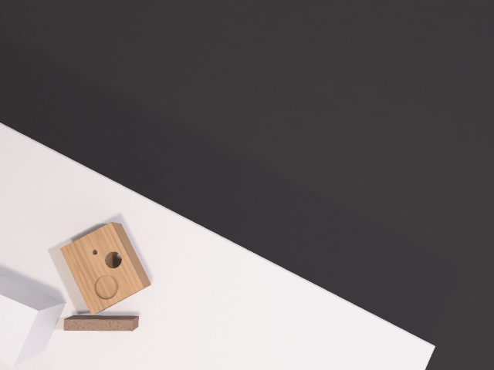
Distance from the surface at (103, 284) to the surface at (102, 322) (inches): 1.8
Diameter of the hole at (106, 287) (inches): 1.1
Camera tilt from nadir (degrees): 8
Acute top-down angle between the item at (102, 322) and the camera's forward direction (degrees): 88
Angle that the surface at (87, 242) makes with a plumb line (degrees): 90
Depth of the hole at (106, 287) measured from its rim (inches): 0.3
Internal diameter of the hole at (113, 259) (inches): 0.8
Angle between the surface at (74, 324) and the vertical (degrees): 89
